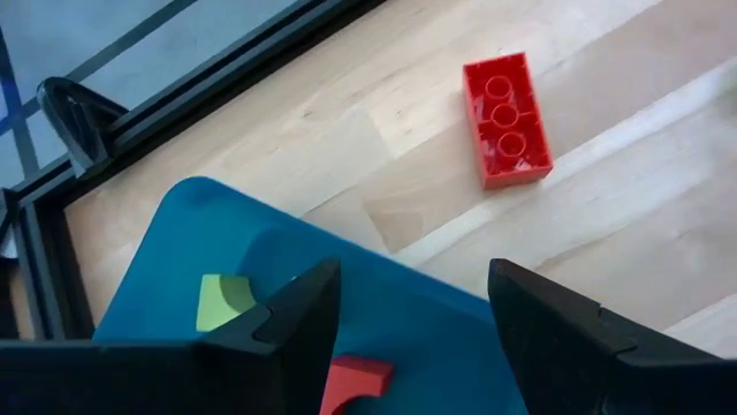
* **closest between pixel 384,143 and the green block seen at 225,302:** green block seen at 225,302
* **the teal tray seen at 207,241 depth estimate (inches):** 7.7
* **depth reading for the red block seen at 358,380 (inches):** 6.3
